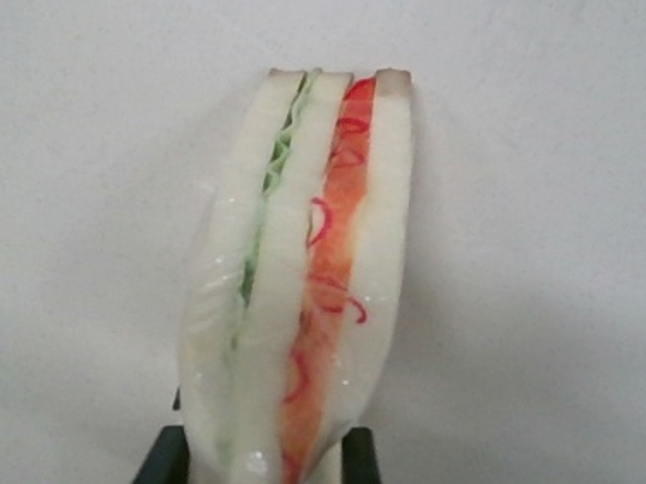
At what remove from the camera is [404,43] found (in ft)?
0.690

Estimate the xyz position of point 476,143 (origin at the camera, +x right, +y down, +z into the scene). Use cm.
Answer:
(4.9, -3.2, 21.3)

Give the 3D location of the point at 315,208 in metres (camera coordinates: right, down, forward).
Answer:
(-0.002, -0.008, 0.164)

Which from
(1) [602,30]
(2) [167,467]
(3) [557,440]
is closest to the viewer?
(2) [167,467]

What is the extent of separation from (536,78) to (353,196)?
83 millimetres

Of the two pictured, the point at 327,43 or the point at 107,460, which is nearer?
the point at 327,43

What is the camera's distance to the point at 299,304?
152 millimetres

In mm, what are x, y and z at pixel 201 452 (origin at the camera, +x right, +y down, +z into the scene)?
(-26, 46, 143)

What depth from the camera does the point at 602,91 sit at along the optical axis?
208 millimetres

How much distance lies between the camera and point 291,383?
146 millimetres

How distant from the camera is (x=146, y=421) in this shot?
23.5cm

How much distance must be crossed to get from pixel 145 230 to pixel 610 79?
0.158m

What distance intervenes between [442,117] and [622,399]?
112 millimetres

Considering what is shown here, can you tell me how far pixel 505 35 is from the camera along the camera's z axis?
20.8 centimetres

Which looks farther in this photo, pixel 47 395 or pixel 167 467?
pixel 47 395

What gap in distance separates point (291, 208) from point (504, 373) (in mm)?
106

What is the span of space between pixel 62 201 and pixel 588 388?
0.188 meters

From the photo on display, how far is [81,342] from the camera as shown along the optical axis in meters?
0.232

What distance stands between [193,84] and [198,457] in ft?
0.403

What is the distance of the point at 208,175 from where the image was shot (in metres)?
0.220

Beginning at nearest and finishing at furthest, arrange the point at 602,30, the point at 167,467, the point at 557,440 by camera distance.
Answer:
the point at 167,467
the point at 602,30
the point at 557,440

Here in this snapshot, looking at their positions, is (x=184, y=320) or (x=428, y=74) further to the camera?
(x=428, y=74)

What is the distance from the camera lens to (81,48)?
21.7cm
